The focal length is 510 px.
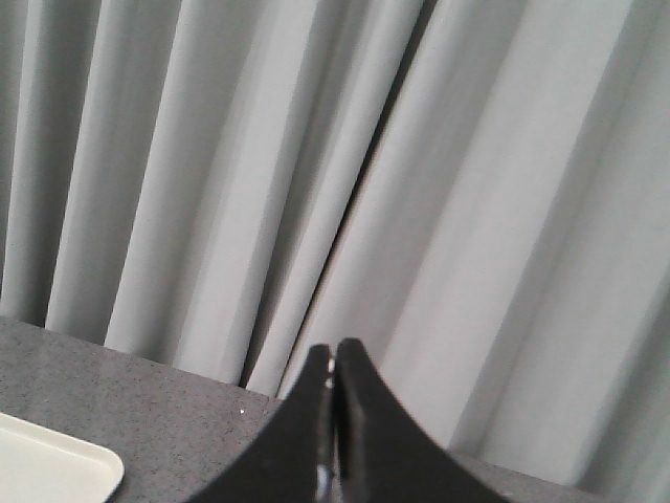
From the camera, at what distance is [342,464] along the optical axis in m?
0.09

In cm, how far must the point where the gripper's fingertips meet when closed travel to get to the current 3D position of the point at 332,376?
2.3

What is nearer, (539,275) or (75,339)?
(539,275)

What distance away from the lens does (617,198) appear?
626 millimetres

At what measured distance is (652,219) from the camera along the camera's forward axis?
24.06 inches

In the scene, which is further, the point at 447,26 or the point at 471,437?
the point at 471,437

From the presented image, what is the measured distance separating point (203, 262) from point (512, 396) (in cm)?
45.6

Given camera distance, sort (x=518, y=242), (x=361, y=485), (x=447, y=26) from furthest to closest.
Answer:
(x=518, y=242)
(x=447, y=26)
(x=361, y=485)

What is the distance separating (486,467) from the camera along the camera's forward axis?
66.9 cm

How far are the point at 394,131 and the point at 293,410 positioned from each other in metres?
0.54

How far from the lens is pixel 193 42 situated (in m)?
0.59

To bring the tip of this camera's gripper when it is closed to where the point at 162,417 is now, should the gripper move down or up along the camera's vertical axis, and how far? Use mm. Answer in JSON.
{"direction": "down", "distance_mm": 168}

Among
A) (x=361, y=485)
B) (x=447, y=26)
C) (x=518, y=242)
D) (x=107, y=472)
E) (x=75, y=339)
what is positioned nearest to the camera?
(x=361, y=485)

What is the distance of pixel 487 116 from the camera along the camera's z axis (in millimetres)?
620

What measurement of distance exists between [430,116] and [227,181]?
0.26m

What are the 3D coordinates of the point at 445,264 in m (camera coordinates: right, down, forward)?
(0.146, 0.032, 0.661)

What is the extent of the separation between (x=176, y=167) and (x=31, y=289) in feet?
0.91

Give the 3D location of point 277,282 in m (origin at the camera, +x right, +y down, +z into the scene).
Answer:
(-0.070, 0.056, 0.672)

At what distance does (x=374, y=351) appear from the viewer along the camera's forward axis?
0.71 m

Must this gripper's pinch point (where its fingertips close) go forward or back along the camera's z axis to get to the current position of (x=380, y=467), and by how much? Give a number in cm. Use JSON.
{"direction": "back", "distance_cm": 5.0}

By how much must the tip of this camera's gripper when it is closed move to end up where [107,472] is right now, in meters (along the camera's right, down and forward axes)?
(-0.209, 0.182, 0.362)

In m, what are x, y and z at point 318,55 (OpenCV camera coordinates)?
(-0.015, -0.211, 0.593)

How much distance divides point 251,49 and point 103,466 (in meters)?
0.47

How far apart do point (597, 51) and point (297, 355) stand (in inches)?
19.52

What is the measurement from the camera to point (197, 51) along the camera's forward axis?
1.970 ft

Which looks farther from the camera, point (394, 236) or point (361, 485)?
point (394, 236)

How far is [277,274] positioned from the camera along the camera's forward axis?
0.67 m
